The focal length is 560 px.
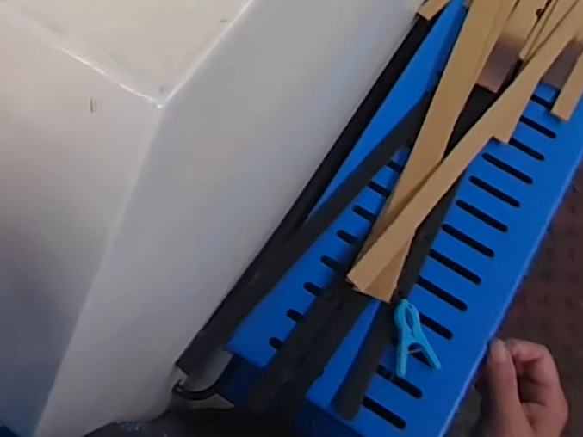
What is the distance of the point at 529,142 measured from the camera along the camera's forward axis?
475 mm

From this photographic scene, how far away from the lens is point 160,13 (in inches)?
8.24

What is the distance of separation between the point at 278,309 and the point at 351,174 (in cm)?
12.7

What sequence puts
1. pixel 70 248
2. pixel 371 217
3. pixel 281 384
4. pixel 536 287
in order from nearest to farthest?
pixel 70 248
pixel 281 384
pixel 371 217
pixel 536 287

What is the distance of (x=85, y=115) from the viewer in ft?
0.684

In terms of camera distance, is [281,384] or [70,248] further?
[281,384]

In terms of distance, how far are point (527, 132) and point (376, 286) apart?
195 mm

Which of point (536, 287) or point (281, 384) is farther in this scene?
point (536, 287)

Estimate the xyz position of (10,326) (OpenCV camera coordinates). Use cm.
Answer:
(-12.1, 4.7, 24.1)

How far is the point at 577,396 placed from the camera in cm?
66.1

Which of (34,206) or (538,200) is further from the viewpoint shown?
(538,200)

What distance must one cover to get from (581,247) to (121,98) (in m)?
0.689

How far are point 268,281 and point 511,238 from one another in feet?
0.651

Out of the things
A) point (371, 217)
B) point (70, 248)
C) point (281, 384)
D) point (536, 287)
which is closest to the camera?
point (70, 248)

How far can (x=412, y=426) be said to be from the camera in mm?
396

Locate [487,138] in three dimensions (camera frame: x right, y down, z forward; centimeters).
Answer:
(16.3, -6.6, 46.3)

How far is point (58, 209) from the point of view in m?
0.223

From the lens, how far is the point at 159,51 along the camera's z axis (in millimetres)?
202

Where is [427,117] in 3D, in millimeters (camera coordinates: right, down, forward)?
(114, -85, 465)

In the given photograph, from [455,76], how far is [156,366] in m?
0.333

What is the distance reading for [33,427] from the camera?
0.251m

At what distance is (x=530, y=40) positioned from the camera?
488 mm

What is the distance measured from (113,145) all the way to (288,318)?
0.806ft
